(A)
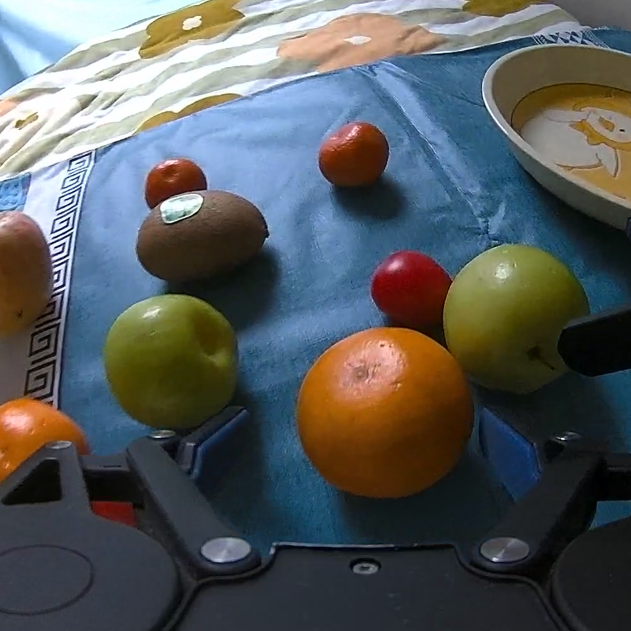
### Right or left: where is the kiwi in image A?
Left.

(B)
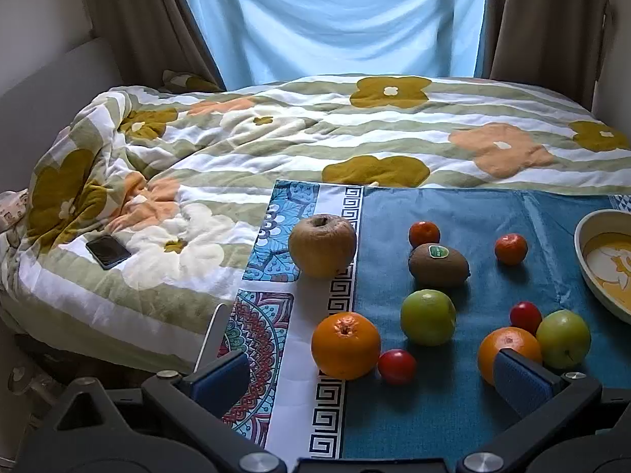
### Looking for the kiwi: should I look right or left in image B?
Right.

